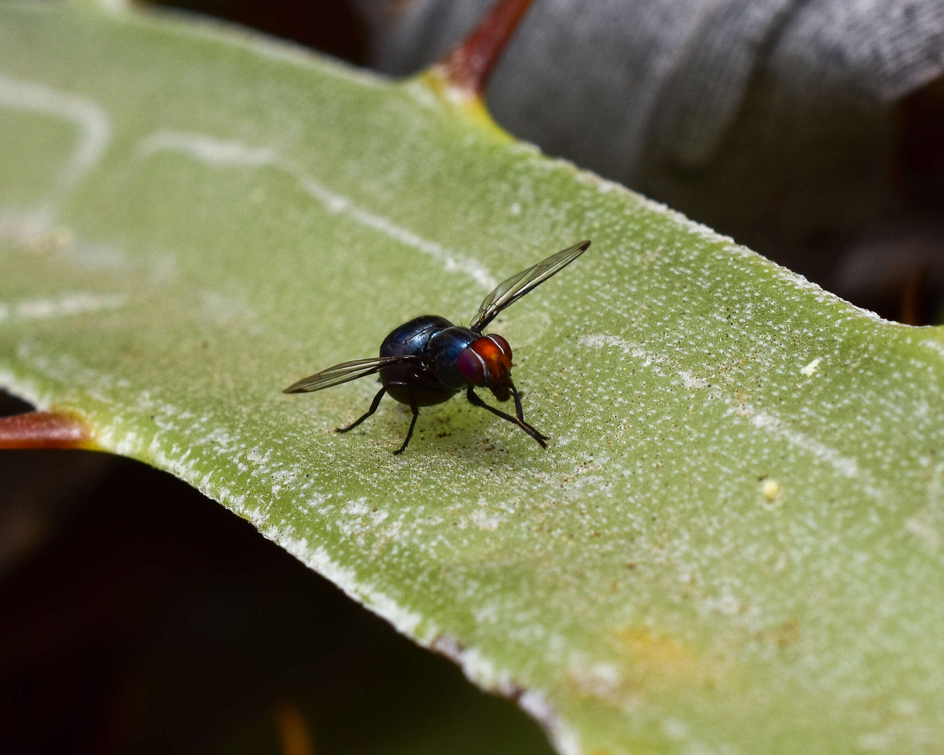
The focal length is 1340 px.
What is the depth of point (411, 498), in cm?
4.6
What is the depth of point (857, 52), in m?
0.061
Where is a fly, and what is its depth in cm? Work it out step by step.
Position in the image: (447, 357)
Endpoints: (286, 391), (589, 243)
Span in the image = sqrt((589 - 286)^2 + (391 - 243)^2) = 337 px
Real span ≈ 1.3 cm
Distance = focal length * real span / span in the image = 1340 * 1.3 / 337 = 5.2 cm
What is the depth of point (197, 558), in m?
0.067
